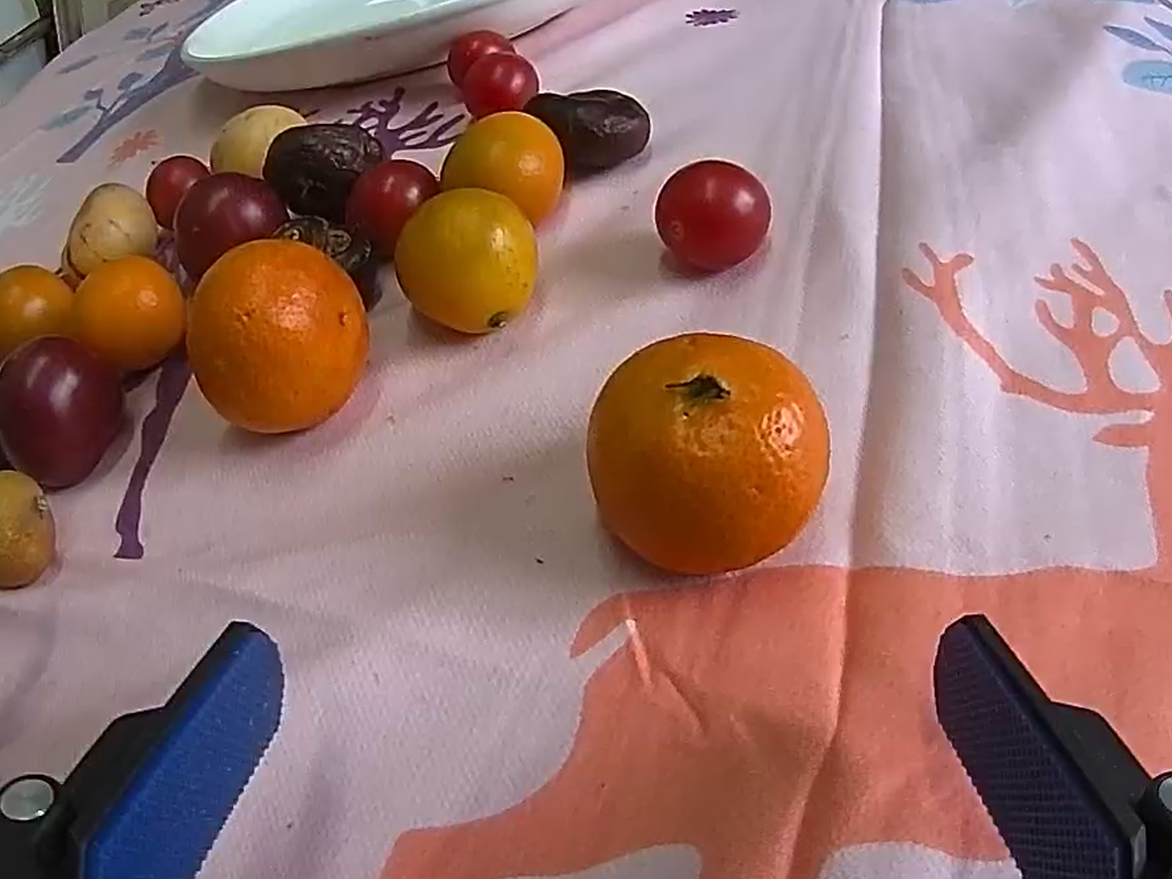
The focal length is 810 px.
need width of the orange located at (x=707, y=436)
41 mm

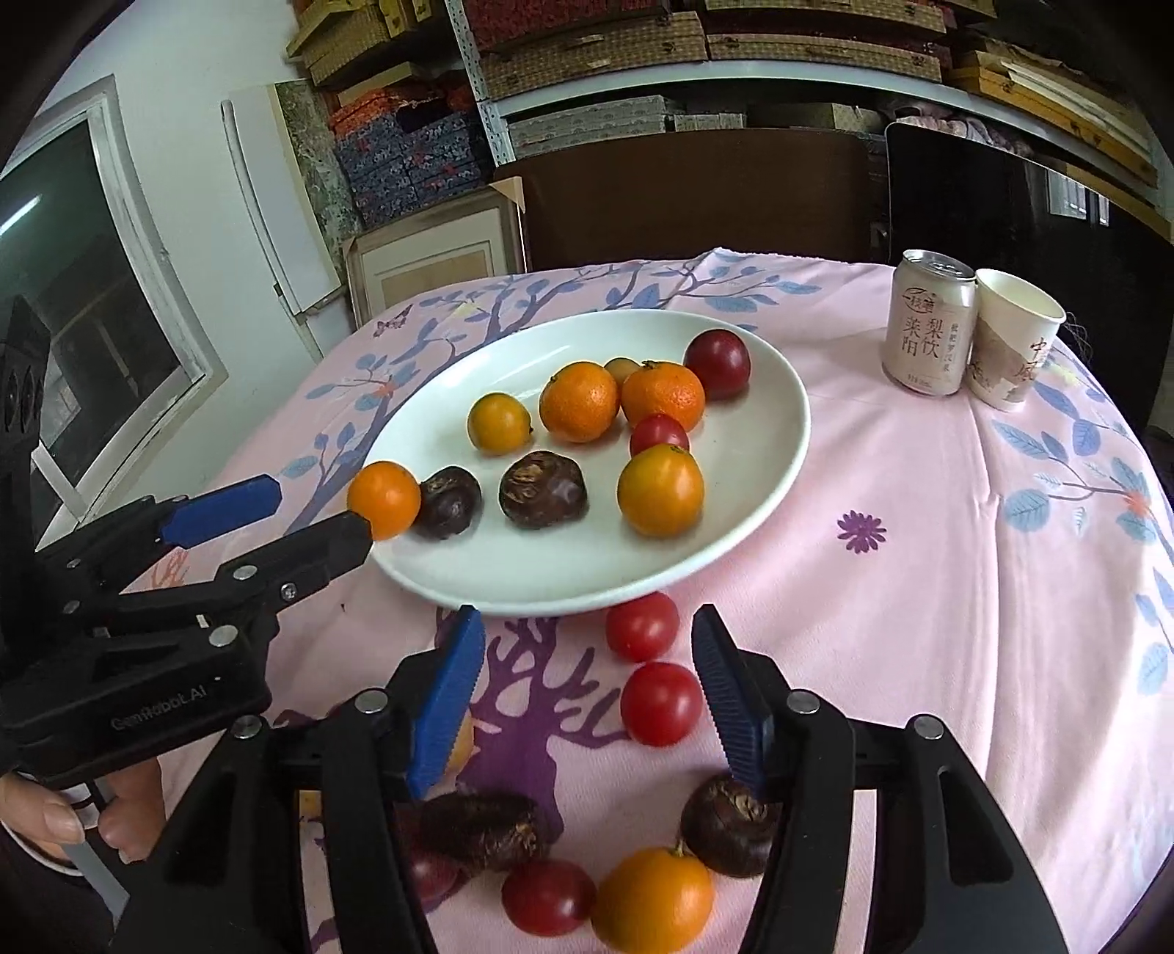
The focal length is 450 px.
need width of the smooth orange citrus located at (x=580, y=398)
45 mm

